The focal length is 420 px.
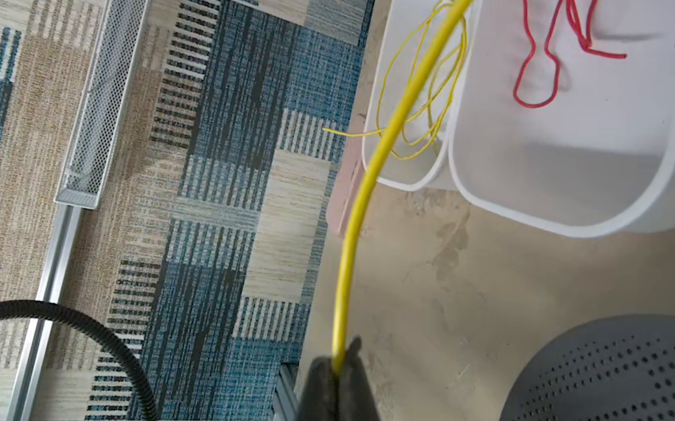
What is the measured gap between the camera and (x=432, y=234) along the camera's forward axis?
445 mm

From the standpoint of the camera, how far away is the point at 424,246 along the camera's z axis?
45.4 cm

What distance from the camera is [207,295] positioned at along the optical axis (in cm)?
74.8

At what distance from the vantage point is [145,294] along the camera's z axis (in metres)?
0.711

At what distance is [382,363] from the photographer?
0.498 m

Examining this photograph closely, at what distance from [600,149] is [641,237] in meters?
0.059

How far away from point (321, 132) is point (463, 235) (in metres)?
0.422

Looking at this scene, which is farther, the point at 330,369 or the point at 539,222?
the point at 539,222

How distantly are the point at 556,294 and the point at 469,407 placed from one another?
123mm

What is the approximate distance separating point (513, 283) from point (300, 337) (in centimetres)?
55.4

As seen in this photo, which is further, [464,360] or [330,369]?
[464,360]

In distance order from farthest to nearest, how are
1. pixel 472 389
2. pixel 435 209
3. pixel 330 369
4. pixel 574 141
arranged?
pixel 435 209, pixel 472 389, pixel 574 141, pixel 330 369

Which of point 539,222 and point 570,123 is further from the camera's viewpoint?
point 570,123

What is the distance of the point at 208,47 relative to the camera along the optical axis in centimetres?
66.3

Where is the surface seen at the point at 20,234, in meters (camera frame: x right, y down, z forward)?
(-0.470, 0.030, 0.626)

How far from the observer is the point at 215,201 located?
28.32 inches

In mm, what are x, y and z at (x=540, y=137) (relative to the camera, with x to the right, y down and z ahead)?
(158, -55, 321)

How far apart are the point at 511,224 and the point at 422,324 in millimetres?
145

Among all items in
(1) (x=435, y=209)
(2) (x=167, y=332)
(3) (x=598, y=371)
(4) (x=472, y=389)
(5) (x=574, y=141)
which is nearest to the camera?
(3) (x=598, y=371)

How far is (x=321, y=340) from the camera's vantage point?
67.0cm

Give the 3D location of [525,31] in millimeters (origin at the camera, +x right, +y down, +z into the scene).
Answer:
(151, -135, 319)

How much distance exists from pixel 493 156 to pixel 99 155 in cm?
52.7

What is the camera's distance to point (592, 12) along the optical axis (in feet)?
0.947
